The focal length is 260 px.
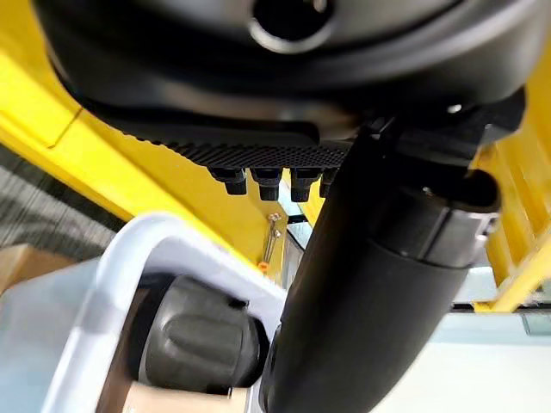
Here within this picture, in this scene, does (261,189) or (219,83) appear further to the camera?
(261,189)

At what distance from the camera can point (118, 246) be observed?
0.586 feet

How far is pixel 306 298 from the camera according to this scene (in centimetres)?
6.1

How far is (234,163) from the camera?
97 mm

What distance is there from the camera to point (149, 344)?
0.246 metres

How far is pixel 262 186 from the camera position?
6.29 inches

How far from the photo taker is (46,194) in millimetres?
503

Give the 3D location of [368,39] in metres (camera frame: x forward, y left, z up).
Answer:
(0.041, -0.013, 0.028)

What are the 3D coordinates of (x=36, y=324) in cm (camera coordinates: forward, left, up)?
(20.8, 20.4, -8.8)

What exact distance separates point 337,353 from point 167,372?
283 mm

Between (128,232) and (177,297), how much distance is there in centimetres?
12.3

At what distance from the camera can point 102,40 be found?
43 millimetres

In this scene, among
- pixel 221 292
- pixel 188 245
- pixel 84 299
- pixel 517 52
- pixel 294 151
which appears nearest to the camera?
pixel 517 52

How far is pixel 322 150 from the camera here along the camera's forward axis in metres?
0.084

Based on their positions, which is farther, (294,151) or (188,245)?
(188,245)

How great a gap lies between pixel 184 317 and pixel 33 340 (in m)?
0.123

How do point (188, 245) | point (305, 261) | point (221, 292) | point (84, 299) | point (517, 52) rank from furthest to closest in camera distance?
point (221, 292) → point (188, 245) → point (84, 299) → point (305, 261) → point (517, 52)

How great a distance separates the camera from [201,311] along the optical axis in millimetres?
309

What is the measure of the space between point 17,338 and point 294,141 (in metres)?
0.300

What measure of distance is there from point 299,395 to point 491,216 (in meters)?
0.062

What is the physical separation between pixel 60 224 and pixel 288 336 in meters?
0.646

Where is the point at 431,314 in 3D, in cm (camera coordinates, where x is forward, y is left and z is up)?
(5.4, -3.0, -2.0)

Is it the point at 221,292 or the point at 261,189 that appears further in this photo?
the point at 221,292
